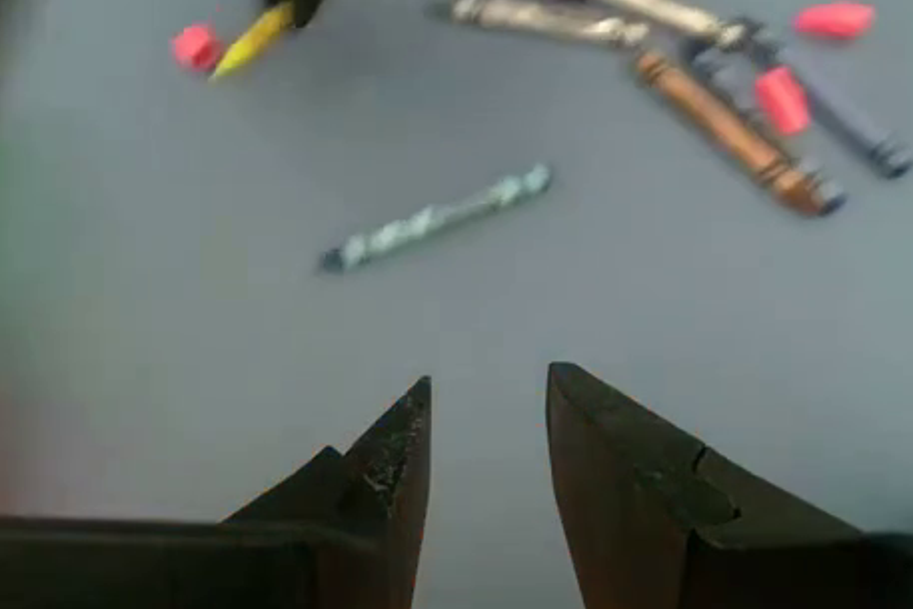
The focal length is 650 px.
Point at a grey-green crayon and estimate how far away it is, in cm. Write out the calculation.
Position in the image: (434, 218)
Endpoints: (321, 265), (550, 175)
Apparent span = sqrt((550 - 321)**2 + (265 - 175)**2) = 246 px
Actual span ~ 9.2 cm
Distance from the camera = focal length * actual span / apparent span = 650 * 9.2 / 246 = 24.3 cm
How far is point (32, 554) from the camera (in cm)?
3.5
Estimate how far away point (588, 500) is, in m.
0.084
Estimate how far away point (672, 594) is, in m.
0.062
